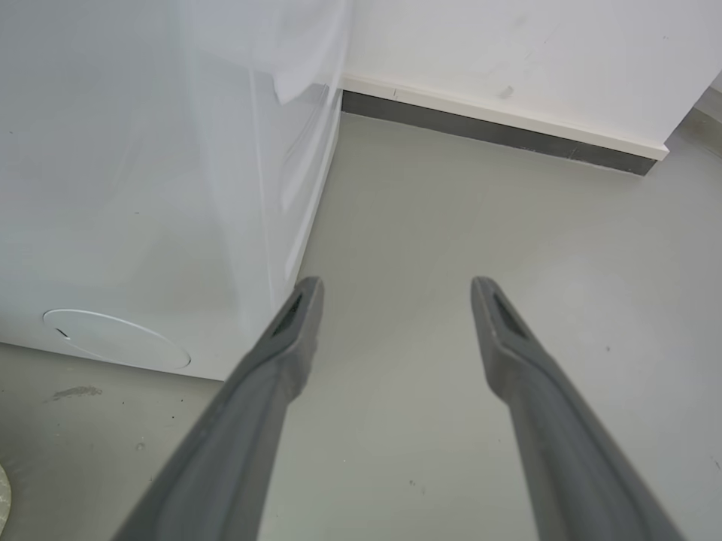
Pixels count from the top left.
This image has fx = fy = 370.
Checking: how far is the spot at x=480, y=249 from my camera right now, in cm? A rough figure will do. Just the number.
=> 58
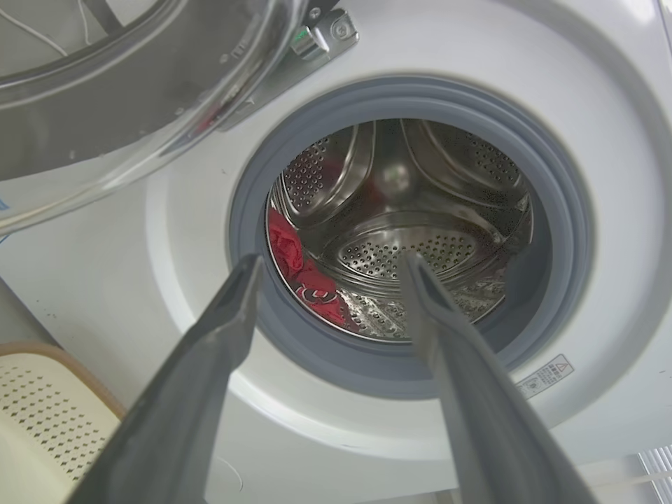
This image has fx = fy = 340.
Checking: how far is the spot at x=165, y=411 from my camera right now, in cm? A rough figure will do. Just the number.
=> 6
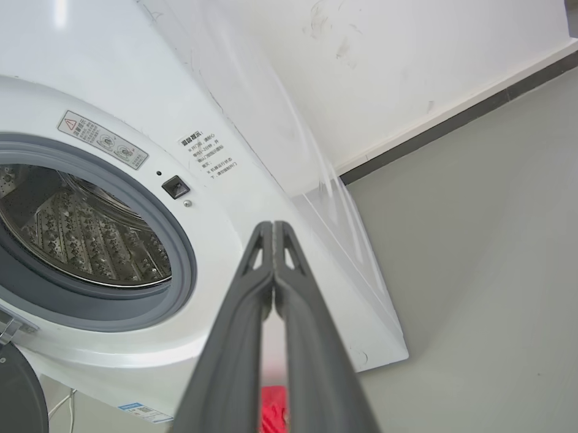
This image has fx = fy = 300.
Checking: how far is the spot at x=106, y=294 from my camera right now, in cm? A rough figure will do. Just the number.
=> 53
